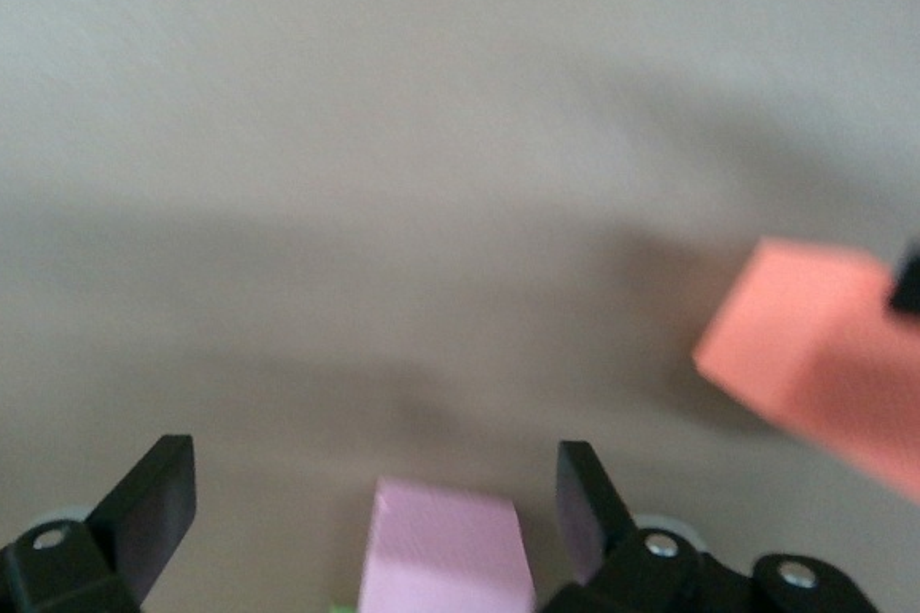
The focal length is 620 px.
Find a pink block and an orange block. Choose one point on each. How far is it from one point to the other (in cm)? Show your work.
Pink block: pixel (438, 554), depth ≈ 22.1 cm
Orange block: pixel (815, 368), depth ≈ 19.5 cm
Gap in the image plane ≈ 14.0 cm
Depth gap = 22.1 − 19.5 = 2.6 cm
Straight-line distance = √(gap in the image plane² + depth gap²) = √(14.0² + 2.6²) = 14.2 cm
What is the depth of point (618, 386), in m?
0.26
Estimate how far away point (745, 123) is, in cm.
24.8
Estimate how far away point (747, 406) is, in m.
0.26
